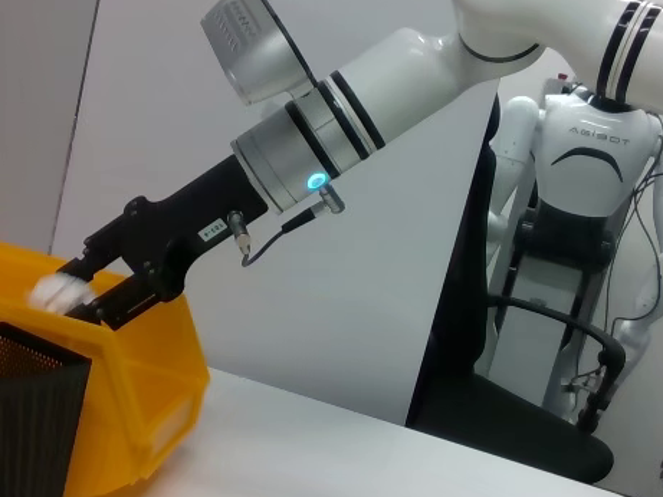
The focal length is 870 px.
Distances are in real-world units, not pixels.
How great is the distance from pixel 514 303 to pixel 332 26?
1602 mm

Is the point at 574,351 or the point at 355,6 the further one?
the point at 574,351

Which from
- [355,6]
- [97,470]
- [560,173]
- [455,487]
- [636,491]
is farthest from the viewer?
[636,491]

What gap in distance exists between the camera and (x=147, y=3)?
0.876 m

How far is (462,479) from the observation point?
0.751 metres

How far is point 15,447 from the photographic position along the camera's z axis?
45.6 cm

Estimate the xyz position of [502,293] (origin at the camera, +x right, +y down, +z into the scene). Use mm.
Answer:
(519, 138, 2667)

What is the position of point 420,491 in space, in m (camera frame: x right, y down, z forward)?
(0.071, 0.196, 0.701)

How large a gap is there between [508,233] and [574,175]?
0.992 ft

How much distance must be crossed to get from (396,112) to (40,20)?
0.453 meters

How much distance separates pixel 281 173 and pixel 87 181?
16.73 inches

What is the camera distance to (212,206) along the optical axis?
56.8 centimetres

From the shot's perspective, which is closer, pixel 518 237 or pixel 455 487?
pixel 455 487

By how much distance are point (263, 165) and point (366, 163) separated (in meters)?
0.333

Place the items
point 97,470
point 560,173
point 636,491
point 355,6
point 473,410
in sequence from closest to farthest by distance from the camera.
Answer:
1. point 97,470
2. point 355,6
3. point 473,410
4. point 560,173
5. point 636,491

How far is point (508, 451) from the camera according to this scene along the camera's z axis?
1.778m

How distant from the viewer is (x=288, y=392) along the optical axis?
0.866 meters

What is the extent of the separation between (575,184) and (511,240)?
0.992 feet

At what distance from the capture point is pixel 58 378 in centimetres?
46.9

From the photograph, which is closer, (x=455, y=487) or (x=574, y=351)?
(x=455, y=487)

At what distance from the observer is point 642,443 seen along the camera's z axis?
2.864 meters

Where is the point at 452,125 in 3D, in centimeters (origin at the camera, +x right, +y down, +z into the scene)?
(11.7, -12.0, 85.8)

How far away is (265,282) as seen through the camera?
90.4 cm
